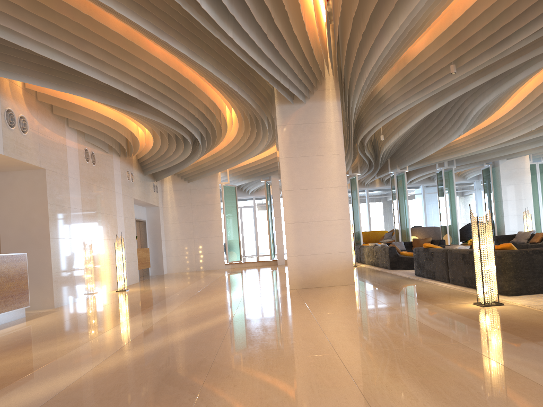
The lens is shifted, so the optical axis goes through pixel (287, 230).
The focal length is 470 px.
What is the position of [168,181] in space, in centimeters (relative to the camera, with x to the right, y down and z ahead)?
(-471, -195, 1863)

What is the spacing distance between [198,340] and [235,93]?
16.6 ft

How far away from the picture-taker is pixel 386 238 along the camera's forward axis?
2246 cm

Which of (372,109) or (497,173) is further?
(497,173)

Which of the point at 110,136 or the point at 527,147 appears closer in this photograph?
the point at 110,136

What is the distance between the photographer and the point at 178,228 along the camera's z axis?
18.6m

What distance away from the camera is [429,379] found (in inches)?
115

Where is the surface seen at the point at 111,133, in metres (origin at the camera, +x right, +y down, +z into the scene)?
(-4.26, -2.34, 11.37)

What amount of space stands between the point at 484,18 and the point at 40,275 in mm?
8551

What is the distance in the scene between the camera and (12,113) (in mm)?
7683

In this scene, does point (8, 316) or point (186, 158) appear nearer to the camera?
point (8, 316)

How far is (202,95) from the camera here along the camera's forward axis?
373 inches

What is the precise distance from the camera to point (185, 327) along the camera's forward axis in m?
5.50

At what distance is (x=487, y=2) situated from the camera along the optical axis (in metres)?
6.30

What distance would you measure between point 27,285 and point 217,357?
539 centimetres

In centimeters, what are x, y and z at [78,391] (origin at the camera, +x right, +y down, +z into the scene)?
(-144, 111, 323)

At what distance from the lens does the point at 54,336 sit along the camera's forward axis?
18.4ft

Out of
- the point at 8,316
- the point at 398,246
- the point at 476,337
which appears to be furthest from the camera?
the point at 398,246

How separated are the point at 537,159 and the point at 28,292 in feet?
63.6

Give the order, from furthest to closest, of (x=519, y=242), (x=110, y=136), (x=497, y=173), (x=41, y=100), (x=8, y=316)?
1. (x=497, y=173)
2. (x=519, y=242)
3. (x=110, y=136)
4. (x=41, y=100)
5. (x=8, y=316)

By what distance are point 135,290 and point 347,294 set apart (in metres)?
6.22

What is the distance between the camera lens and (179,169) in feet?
51.1

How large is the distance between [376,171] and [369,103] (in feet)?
31.2
